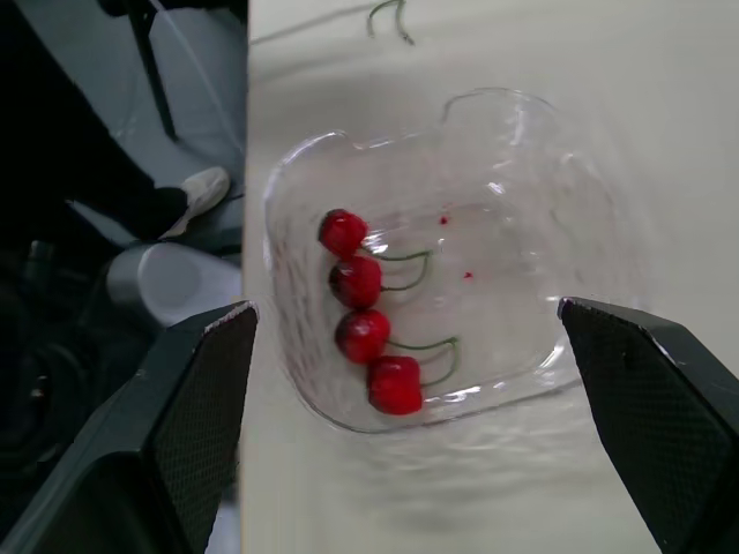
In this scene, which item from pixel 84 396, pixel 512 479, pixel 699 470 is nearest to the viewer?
pixel 699 470

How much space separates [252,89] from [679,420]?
1.185 ft

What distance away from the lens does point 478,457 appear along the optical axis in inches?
9.02

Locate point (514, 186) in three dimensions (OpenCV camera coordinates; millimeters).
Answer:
(87, -57, 277)

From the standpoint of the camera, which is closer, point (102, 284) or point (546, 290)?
point (546, 290)

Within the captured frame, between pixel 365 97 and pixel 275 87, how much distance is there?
7.5 centimetres

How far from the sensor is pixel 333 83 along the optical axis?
0.335 meters

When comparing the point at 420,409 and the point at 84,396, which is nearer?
the point at 420,409

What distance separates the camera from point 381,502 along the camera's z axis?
230 mm

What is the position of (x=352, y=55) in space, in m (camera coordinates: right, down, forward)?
(-0.015, -0.169, 0.341)

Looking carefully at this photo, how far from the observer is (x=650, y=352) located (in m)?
0.071

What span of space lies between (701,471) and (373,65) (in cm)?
33.3

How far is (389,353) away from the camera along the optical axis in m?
0.256

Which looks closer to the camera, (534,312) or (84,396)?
(534,312)

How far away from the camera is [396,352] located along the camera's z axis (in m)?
0.256

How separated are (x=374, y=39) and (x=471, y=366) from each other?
256 mm

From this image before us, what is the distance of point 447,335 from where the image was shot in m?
0.254

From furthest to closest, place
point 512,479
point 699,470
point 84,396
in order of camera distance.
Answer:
point 84,396
point 512,479
point 699,470

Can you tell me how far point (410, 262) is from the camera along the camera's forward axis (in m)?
0.274

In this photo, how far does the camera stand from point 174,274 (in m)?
0.427

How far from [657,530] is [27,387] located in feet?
1.275

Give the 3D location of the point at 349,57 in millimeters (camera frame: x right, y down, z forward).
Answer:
(-18, -169, 342)
